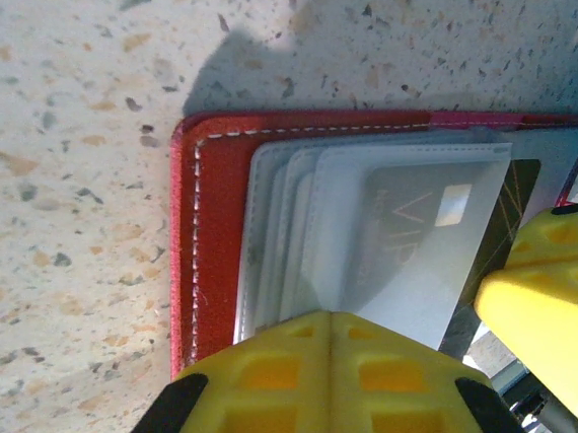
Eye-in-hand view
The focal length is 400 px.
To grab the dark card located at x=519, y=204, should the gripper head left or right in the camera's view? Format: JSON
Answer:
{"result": "right"}
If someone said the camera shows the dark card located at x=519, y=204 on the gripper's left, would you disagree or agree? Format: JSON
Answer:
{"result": "disagree"}
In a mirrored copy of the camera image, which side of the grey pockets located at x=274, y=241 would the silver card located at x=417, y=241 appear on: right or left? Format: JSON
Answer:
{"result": "left"}
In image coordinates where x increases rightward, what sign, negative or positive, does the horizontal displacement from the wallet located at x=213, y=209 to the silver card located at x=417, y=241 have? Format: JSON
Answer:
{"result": "positive"}
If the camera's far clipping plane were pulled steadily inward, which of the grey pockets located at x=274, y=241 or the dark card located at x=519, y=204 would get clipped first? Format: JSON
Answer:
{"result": "the dark card"}
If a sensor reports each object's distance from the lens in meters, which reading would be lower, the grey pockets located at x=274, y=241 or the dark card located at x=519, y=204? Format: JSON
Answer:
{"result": "the grey pockets"}
